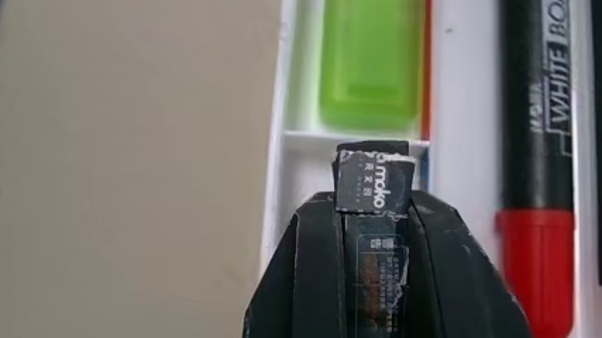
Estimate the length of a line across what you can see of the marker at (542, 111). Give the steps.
Actual size ≈ 1.7 cm
Edge pixels: (502, 111), (571, 111)
Size in the image = 571 − 502 = 69 px
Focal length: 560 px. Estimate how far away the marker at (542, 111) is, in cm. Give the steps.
Depth = focal length × actual size ÷ size in the image = 560 × 1.7 ÷ 69 = 13.8 cm
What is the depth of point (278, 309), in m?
0.088
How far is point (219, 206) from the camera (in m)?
0.142
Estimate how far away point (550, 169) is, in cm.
13.6
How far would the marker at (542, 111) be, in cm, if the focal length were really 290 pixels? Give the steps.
Depth = focal length × actual size ÷ size in the image = 290 × 1.7 ÷ 69 = 7.1 cm
